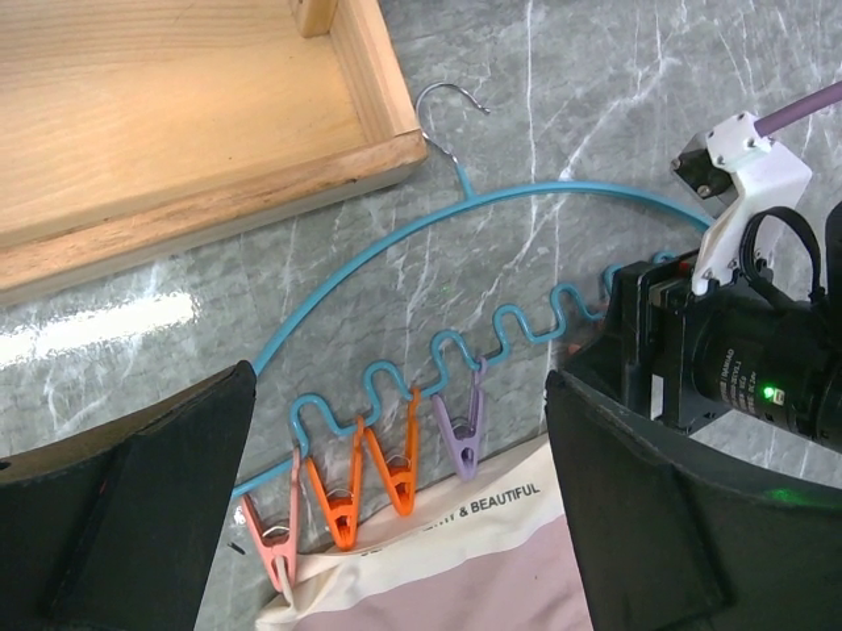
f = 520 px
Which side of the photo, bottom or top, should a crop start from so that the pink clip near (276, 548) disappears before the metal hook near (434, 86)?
bottom
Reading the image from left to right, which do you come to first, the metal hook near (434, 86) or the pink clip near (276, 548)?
the pink clip
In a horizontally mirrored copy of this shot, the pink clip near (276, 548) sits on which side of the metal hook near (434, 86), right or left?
right
